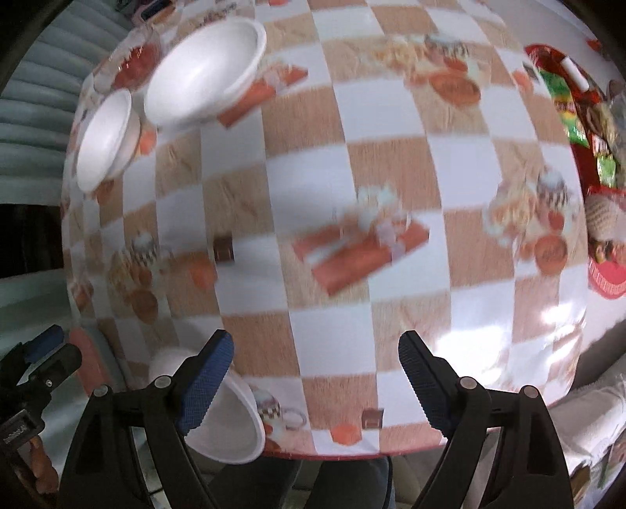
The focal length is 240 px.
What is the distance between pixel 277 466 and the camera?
309mm

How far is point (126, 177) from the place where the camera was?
20.6 cm

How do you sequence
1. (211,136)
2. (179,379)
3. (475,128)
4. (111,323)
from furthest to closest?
(111,323)
(211,136)
(475,128)
(179,379)

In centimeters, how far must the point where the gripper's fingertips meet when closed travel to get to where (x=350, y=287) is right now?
5.4

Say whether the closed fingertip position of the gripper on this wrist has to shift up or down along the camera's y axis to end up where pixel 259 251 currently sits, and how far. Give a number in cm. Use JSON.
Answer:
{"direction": "up", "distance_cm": 4.7}

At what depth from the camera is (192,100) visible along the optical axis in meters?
0.166

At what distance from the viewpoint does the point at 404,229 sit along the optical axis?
160mm

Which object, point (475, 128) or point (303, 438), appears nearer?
point (475, 128)

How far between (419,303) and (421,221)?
0.059m

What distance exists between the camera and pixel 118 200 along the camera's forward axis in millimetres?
212

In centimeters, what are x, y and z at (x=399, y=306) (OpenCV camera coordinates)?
(6.3, 3.0, 16.7)

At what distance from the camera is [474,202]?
0.147 meters

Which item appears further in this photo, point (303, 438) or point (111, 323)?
point (111, 323)

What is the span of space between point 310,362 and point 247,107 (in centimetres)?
22.3

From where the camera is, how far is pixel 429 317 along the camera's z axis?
0.163m

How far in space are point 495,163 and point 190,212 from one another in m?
0.261

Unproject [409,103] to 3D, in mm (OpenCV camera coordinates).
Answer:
(76, -126, 147)

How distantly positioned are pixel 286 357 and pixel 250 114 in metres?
0.207

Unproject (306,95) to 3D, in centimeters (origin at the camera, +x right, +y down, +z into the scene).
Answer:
(-0.5, -13.9, 16.1)

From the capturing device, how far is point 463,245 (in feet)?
0.500

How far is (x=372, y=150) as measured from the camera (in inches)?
6.21

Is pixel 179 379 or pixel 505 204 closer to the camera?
pixel 179 379

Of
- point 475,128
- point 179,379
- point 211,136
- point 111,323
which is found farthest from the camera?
point 111,323

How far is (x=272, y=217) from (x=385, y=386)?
16.3cm

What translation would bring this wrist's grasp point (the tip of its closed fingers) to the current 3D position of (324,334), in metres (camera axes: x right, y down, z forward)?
(0.008, 0.016, 0.050)

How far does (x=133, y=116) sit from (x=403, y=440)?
44.3 cm

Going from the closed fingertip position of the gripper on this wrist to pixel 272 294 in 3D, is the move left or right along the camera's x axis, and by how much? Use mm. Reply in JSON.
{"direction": "left", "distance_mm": 32}
